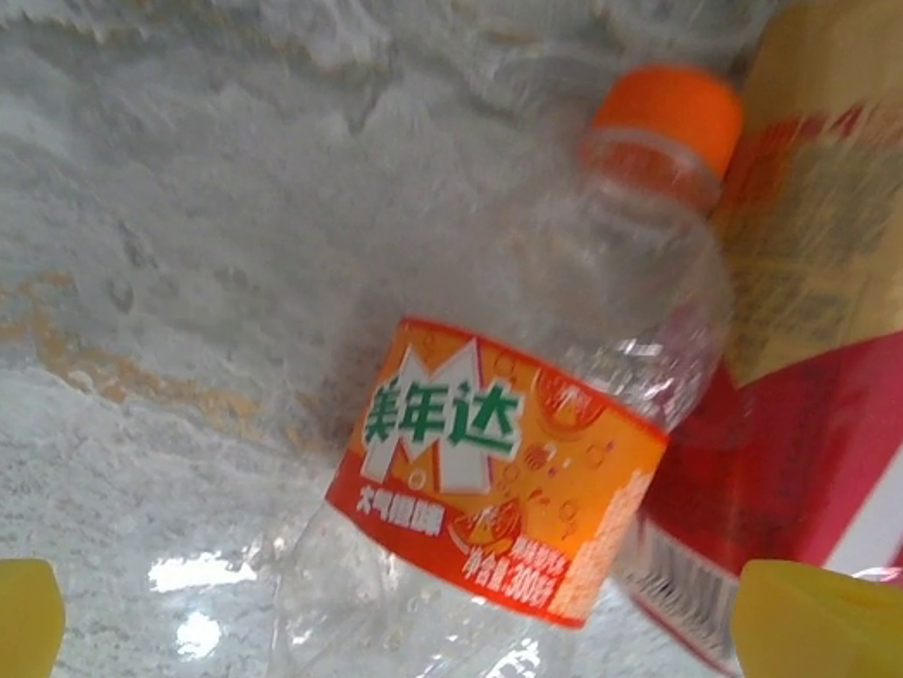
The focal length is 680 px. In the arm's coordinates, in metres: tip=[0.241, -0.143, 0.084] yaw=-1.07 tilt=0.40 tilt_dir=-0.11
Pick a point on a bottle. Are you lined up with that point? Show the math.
Bottle: at (440, 583)
Spot straight below the gripper: (352, 512)
Offset right in the image: about 0.014 m
Offset up in the image: about -0.010 m
Image right, in the arm's axes = (cos(yaw), sin(yaw)) = (cos(-1.07), sin(-1.07)) = (0.480, -0.877)
Image up, in the arm's axes = (-sin(yaw), cos(yaw)) = (0.877, 0.480)
Move = offset right * image right + offset up * image up = 0.014 * (0.480, -0.877) + (-0.010) * (0.877, 0.480) = (-0.002, -0.017) m
Target = tip + move = (0.241, -0.143) + (-0.002, -0.017) = (0.239, -0.160) m
Distance to move = sqrt((-0.002)^2 + (-0.017)^2) = 0.017 m
Lined up (within 0.02 m)? 0.017 < 0.02, so yes
